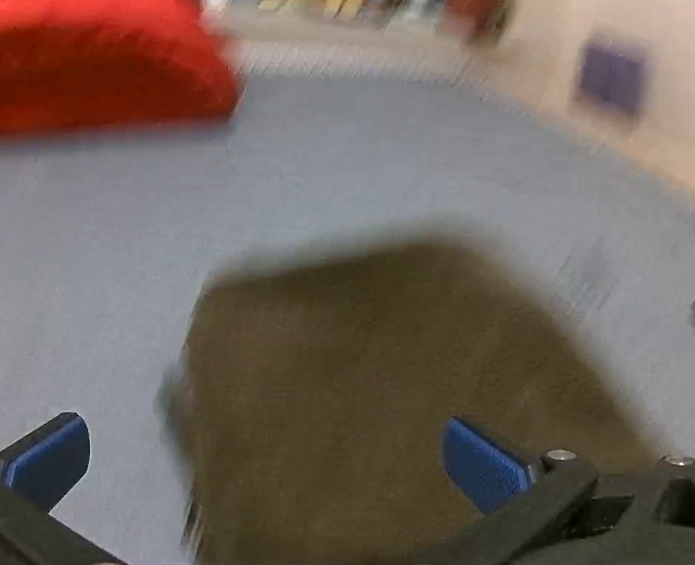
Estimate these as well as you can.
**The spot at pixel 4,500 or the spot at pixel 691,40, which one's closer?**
the spot at pixel 4,500

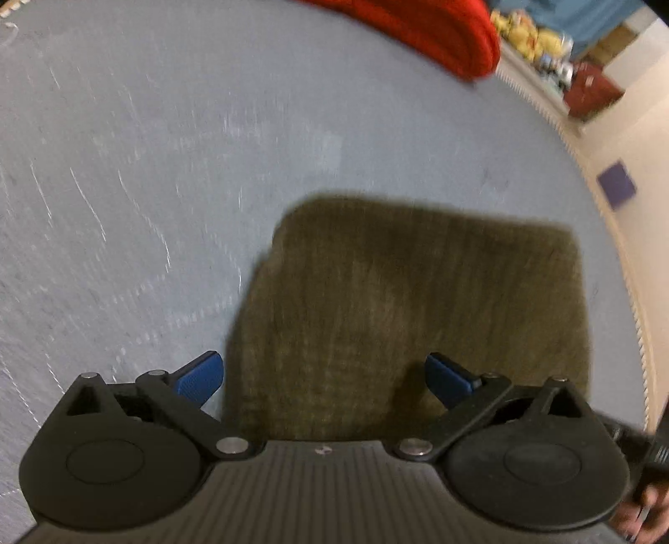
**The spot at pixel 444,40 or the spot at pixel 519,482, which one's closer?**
the spot at pixel 519,482

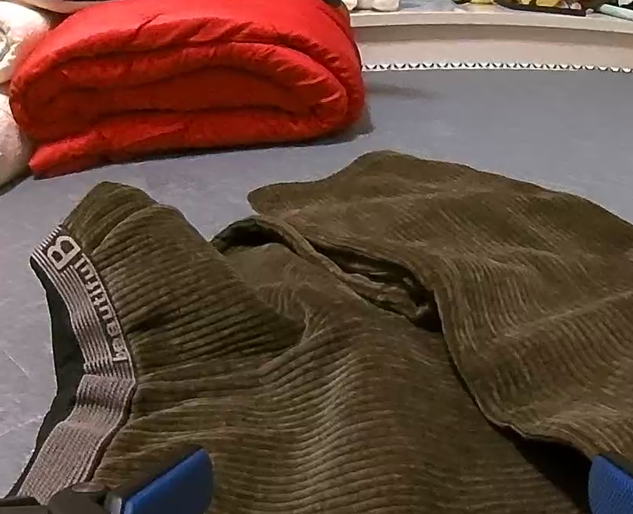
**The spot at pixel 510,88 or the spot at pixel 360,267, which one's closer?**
the spot at pixel 360,267

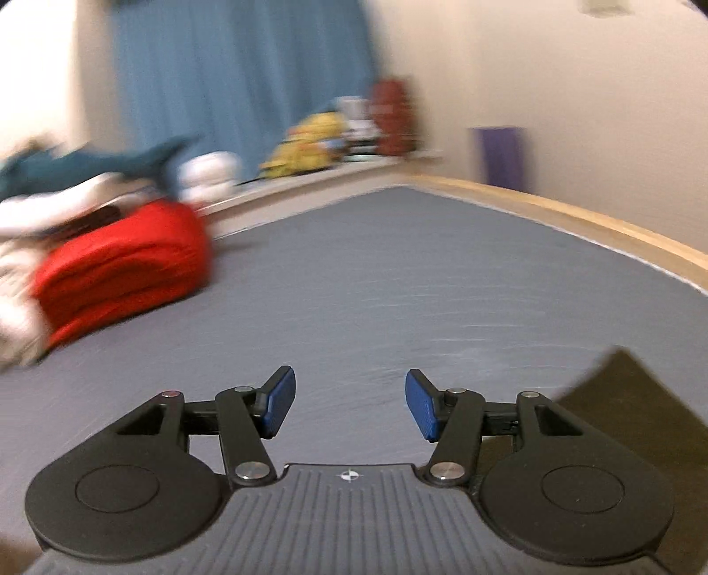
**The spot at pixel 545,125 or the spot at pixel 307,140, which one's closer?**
the spot at pixel 545,125

